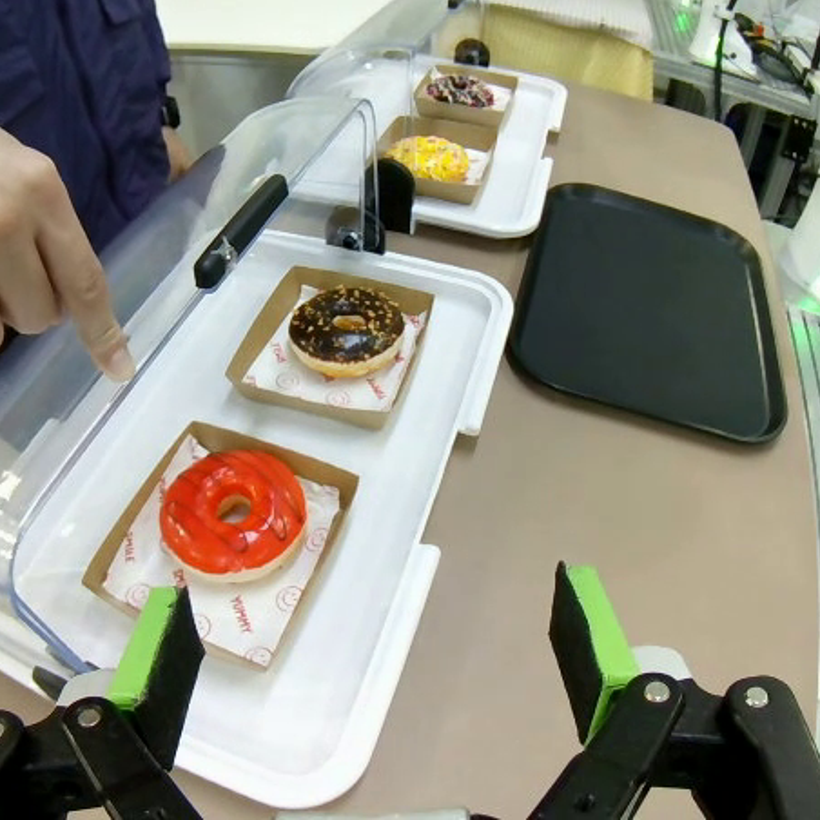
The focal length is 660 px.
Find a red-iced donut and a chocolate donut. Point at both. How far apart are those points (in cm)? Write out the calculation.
Red-iced donut: pixel (216, 548), depth: about 39.5 cm
Chocolate donut: pixel (349, 329), depth: about 53.5 cm
Offset in the image plane: about 17.2 cm
Depth offset = 53.5 - 39.5 = 14.0 cm
Straight-line distance = sqrt(offset in the image plane^2 + depth offset^2) = sqrt(17.2^2 + 14.0^2) = 22.2 cm
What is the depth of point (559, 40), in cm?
105.6
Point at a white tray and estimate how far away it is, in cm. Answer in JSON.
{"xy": [283, 733], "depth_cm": 34.9}
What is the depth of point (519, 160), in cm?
76.1
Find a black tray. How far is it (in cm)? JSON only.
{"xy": [643, 311], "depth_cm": 58.4}
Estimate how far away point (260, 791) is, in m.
0.31
